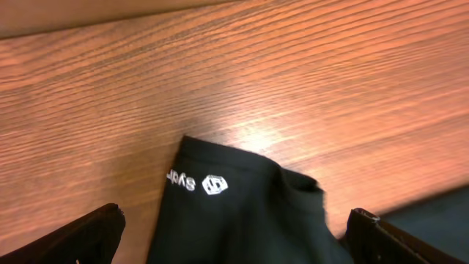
How far must I push the gripper forward so the fingertips line up with the black T-shirt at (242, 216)? -> 7.4 cm.
